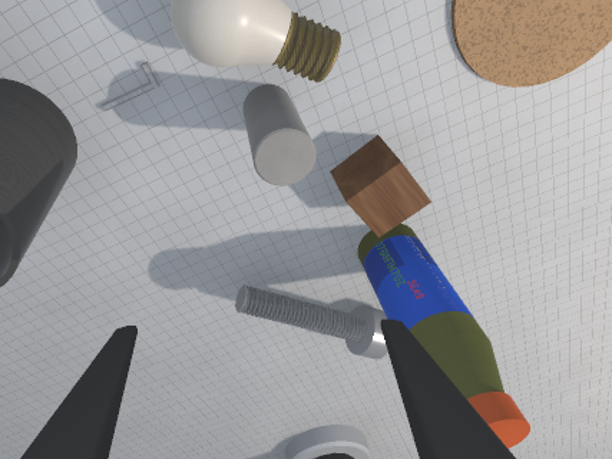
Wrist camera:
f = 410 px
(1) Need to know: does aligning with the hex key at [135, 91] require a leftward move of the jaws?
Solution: yes
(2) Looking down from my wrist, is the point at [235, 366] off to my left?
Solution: yes
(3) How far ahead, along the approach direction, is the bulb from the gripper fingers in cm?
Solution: 9.1 centimeters
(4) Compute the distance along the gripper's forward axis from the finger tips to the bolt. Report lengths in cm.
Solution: 10.8 centimeters
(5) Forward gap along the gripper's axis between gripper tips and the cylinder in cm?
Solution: 7.0 centimeters
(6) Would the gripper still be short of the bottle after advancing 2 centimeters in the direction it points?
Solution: yes
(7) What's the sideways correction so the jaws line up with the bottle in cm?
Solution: right: 9.7 centimeters
